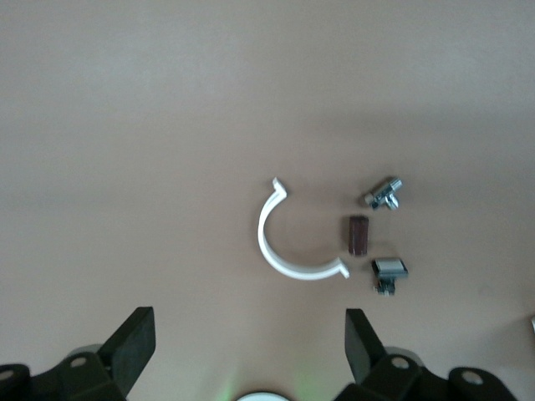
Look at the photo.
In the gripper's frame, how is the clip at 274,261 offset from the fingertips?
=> Right 17 mm, then down 62 mm, then forward 360 mm.
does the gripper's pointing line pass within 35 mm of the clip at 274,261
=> No.
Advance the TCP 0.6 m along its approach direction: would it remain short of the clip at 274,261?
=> No.
